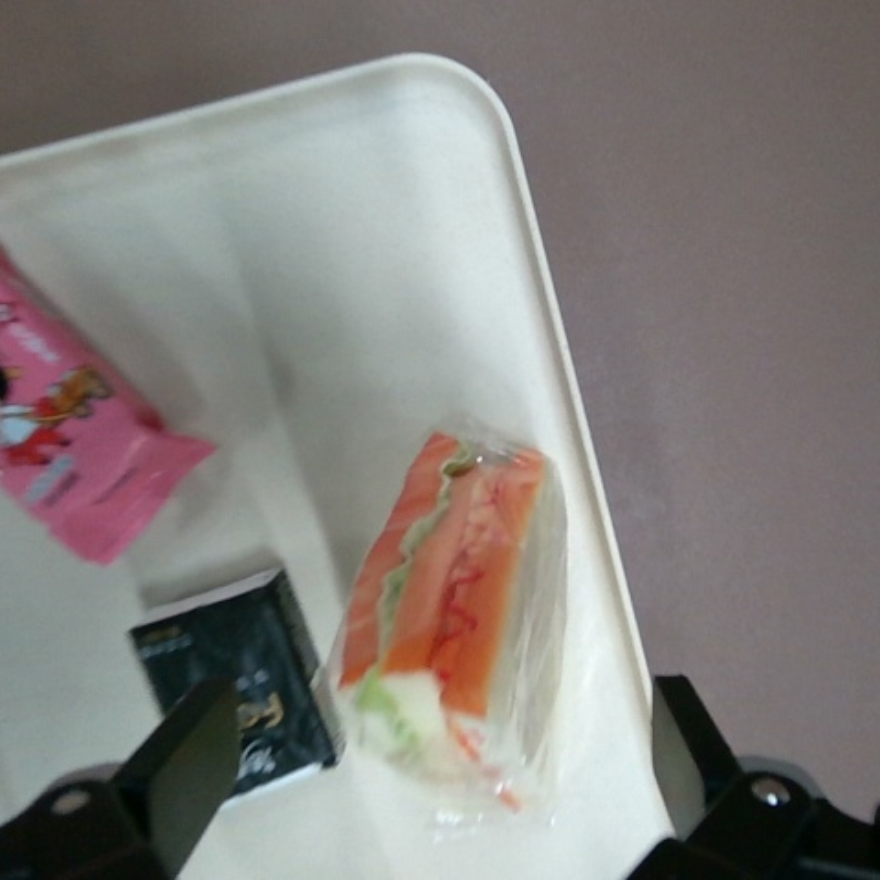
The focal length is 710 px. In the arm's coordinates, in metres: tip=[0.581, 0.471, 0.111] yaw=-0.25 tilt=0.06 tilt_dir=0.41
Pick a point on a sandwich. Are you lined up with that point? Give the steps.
Sandwich: at (450, 615)
Spot straight below the gripper: (451, 669)
Error right in the image ≈ 0.000 m
Error up in the image ≈ 0.008 m
Image right, in the arm's axes = (cos(yaw), sin(yaw)) = (cos(-0.25), sin(-0.25)) = (0.969, -0.247)
Image up, in the arm's axes = (-sin(yaw), cos(yaw)) = (0.247, 0.969)
Move = error right × image right + error up × image up = 0.000 × (0.969, -0.247) + 0.008 × (0.247, 0.969) = (0.002, 0.008) m
New position = tip + move = (0.581, 0.471) + (0.002, 0.008) = (0.583, 0.479) m
Distance to move = √(0.002² + 0.008²) = 0.008 m
Lined up (within 0.02 m)? 0.008 < 0.02, so yes
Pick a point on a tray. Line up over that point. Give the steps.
Tray: at (525, 239)
Spot straight below the gripper: (451, 669)
Error right in the image ≈ 0.028 m
Error up in the image ≈ 0.117 m
Image right, in the arm's axes = (cos(yaw), sin(yaw)) = (cos(-0.25), sin(-0.25)) = (0.969, -0.247)
Image up, in the arm's axes = (-sin(yaw), cos(yaw)) = (0.247, 0.969)
Move = error right × image right + error up × image up = 0.028 × (0.969, -0.247) + 0.117 × (0.247, 0.969) = (0.056, 0.106) m
New position = tip + move = (0.581, 0.471) + (0.056, 0.106) = (0.637, 0.577) m
Distance to move = √(0.056² + 0.106²) = 0.120 m
Already lined up (within 0.02 m)? 0.120 ≥ 0.02, so no
